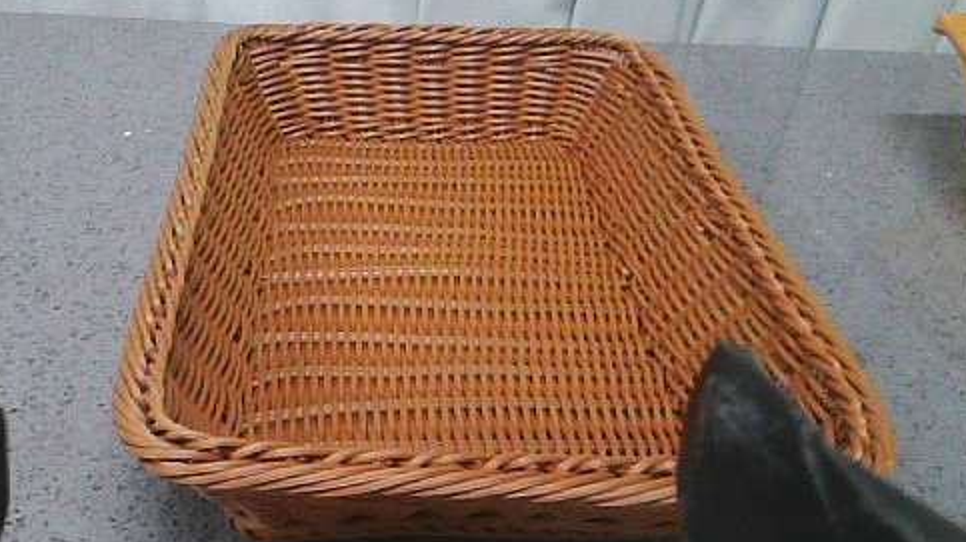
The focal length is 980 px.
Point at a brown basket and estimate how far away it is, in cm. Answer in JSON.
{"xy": [459, 255], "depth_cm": 47.1}
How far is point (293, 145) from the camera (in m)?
0.550
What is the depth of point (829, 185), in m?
0.569
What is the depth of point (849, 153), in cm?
60.4
